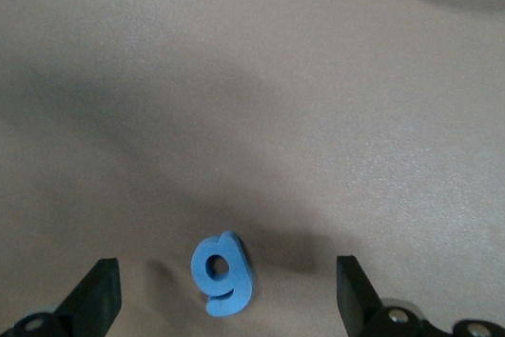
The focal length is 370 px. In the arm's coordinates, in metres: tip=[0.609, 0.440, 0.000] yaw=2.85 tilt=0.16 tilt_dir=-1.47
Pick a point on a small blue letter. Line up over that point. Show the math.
Small blue letter: pixel (228, 288)
Where the gripper would land: (228, 262)
Offset right in the picture ≈ 0.001 m
Offset up in the picture ≈ -0.010 m
Picture right, in the arm's axes = (cos(yaw), sin(yaw)) = (cos(2.85), sin(2.85)) = (-0.958, 0.287)
Picture up, in the arm's axes = (-sin(yaw), cos(yaw)) = (-0.287, -0.958)
Move = offset right · picture right + offset up · picture up = 0.001 · (-0.958, 0.287) + (-0.010) · (-0.287, -0.958) = (0.002, 0.010) m
New position = tip + move = (0.609, 0.440) + (0.002, 0.010) = (0.611, 0.450) m
Distance to move = √(0.002² + 0.010²) = 0.010 m
Lined up to begin with (within 0.02 m)? 0.010 < 0.02, so yes
